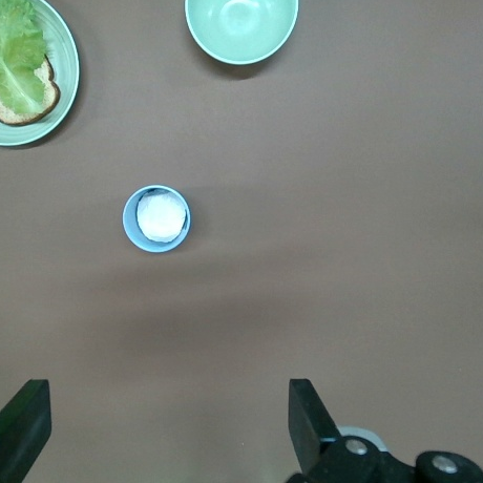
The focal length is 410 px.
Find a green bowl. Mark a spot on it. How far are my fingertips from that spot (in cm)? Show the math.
Where the fingertips would meet: at (170, 389), depth ≈ 16.4 cm
Green bowl: at (240, 20), depth ≈ 52.1 cm
Forward = object depth - fingertip depth = 52.1 - 16.4 = 35.7 cm
Right of the fingertips ≈ 6.8 cm
Down from the fingertips ≈ -34.0 cm
Straight-line distance = √(forward² + right² + down²) = √(35.7² + 6.8² + (-34.0)²) = 49.8 cm
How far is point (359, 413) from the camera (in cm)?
62.3
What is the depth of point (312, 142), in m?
0.558
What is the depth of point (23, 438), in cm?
12.7
